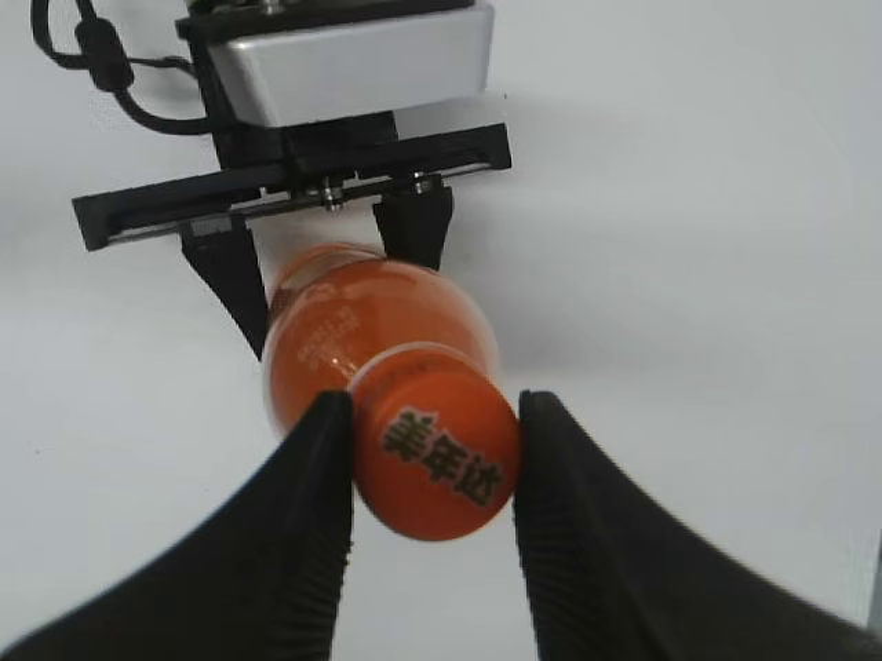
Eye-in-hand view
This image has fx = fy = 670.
depth of the cap at pixel (434, 455) - 4.2in
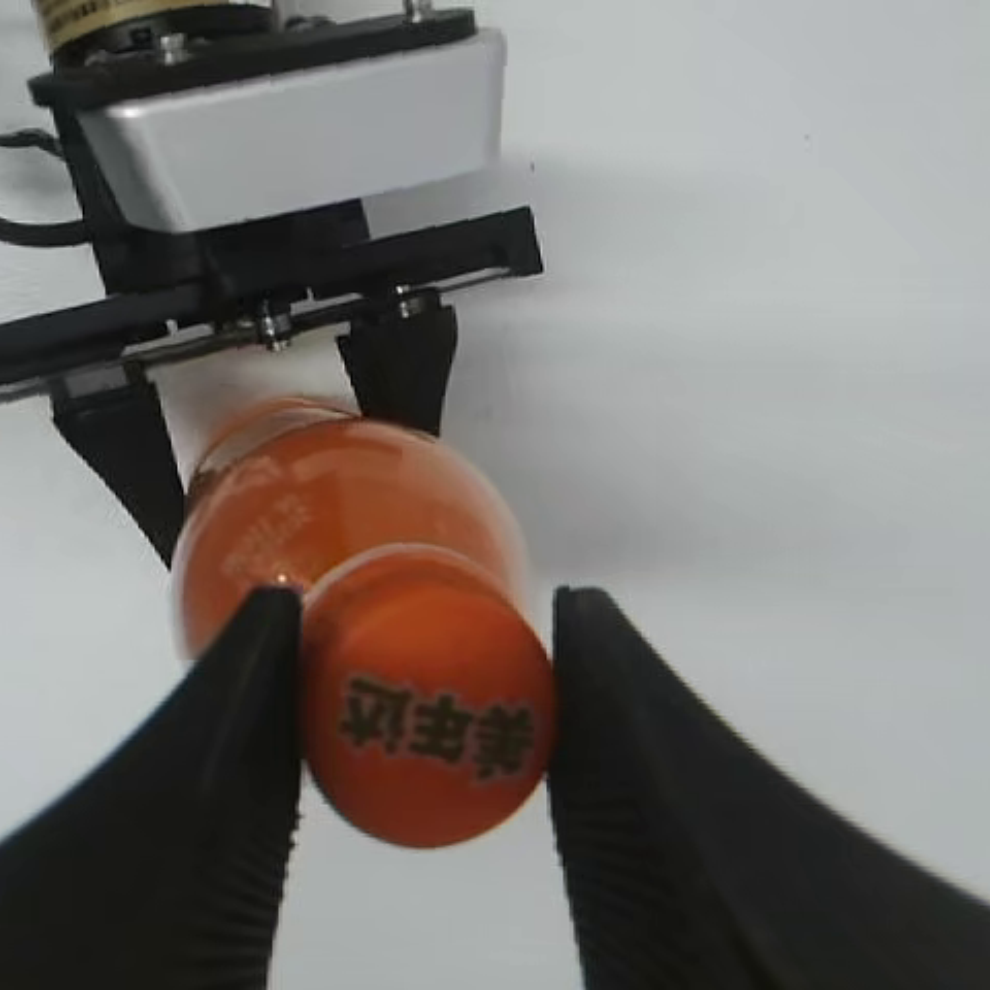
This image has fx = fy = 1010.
depth of the cap at pixel (425, 718) - 4.2in
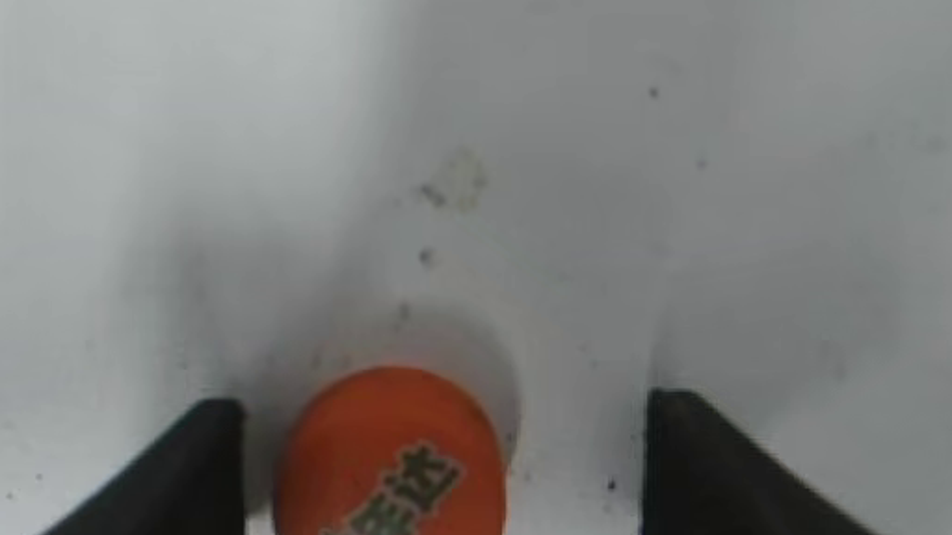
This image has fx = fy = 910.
depth of the orange cap at pixel (391, 489) - 4.0in
